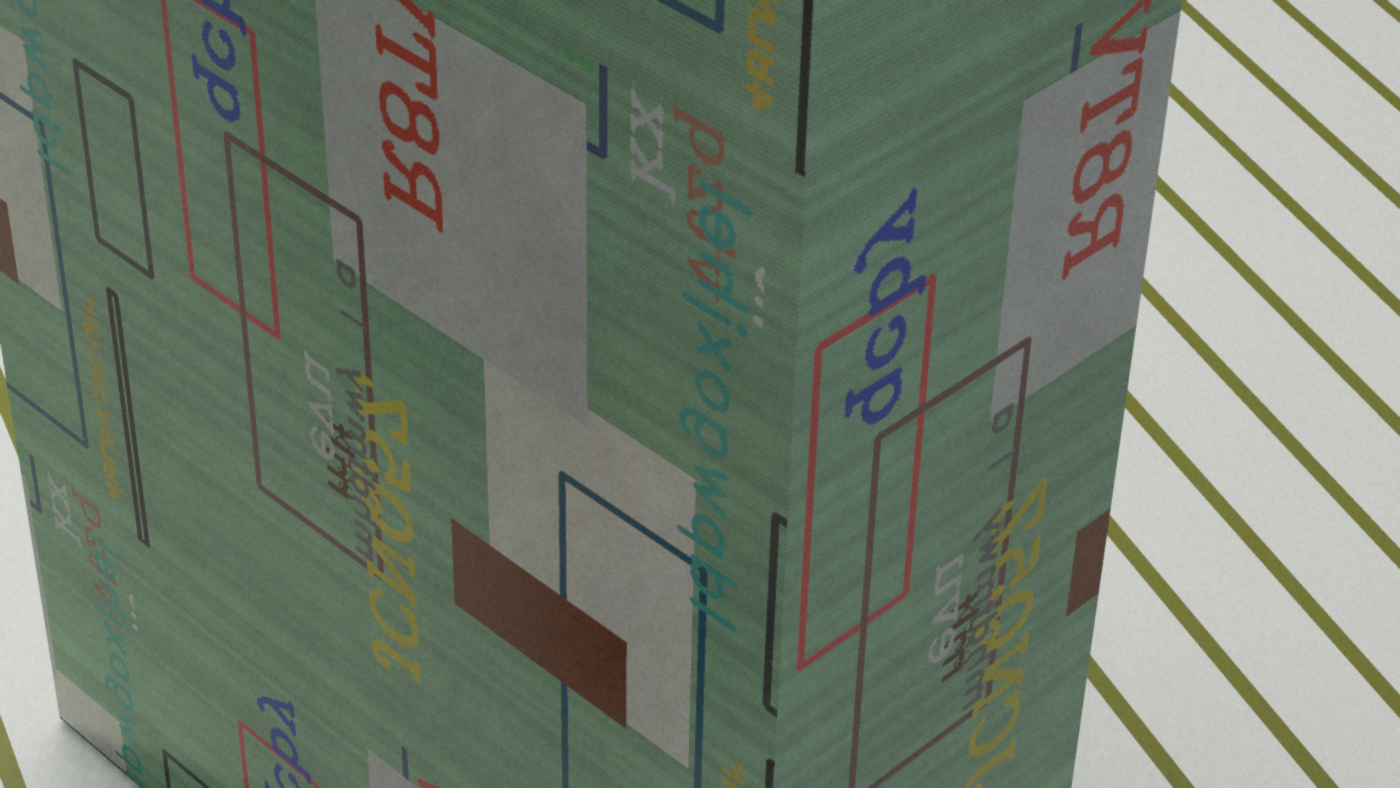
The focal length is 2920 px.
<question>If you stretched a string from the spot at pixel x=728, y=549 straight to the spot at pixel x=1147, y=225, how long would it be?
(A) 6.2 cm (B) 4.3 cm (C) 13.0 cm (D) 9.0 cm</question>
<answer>A</answer>
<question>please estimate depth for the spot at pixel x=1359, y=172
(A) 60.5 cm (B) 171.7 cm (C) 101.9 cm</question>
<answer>A</answer>
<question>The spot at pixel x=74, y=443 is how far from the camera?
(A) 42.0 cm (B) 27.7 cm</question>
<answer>A</answer>
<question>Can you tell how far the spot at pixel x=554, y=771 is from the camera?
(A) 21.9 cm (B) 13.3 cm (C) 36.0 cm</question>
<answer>C</answer>
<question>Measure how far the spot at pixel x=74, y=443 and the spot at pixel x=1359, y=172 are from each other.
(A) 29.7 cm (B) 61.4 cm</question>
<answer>A</answer>
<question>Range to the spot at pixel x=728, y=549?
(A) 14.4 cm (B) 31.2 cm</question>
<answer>B</answer>
